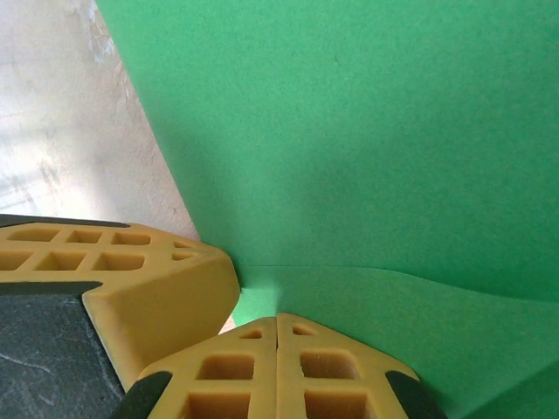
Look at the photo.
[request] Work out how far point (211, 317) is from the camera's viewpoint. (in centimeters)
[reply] Approximately 8.7 cm.
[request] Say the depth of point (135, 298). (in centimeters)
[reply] About 6.9 cm from the camera.
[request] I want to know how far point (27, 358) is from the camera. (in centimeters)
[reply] Its depth is about 6.3 cm.
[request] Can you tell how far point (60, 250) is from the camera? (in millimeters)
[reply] Close to 81 mm.
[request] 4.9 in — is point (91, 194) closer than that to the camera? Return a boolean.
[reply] false
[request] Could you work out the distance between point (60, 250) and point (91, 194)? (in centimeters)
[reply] Just about 8.7 cm.
